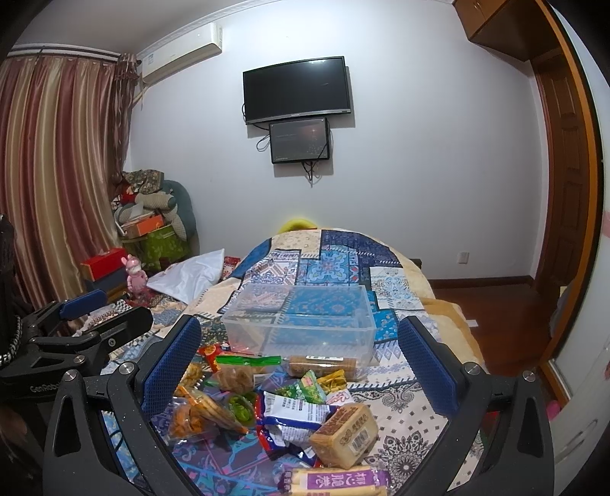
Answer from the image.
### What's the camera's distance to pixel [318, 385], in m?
About 0.288 m.

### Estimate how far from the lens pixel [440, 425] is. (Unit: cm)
About 20.6 cm.

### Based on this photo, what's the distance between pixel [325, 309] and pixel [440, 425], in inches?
It's about 14.4 in.

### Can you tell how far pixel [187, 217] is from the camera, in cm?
Maybe 173.5 cm.

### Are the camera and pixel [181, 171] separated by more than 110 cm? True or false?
True.

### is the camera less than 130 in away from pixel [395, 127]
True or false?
True.

